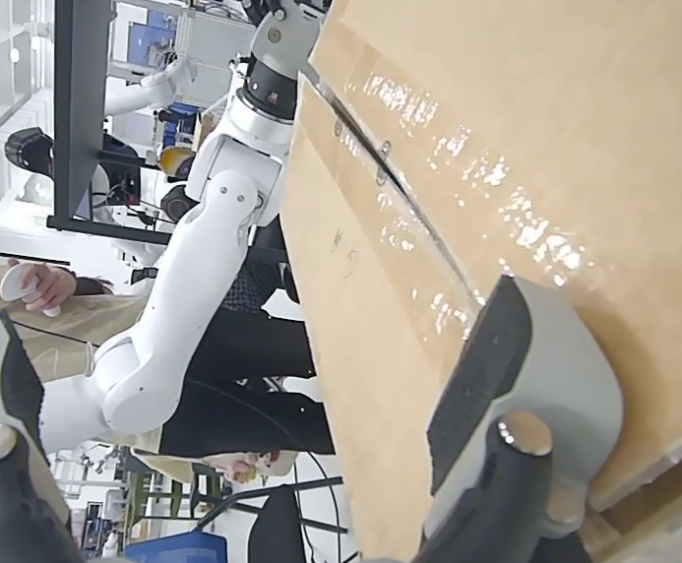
Distance of point (27, 474) from the lens? Roughly is fine. Answer: about 7 cm
Would you say point (537, 182) lies more than 8 cm from where the camera is? Yes or no? Answer: yes
Work out how far point (545, 500) is from the camera's viewpoint. Roughly is fine. Answer: about 7 cm
Camera distance of point (610, 323)? Roughly is fine. Answer: about 10 cm
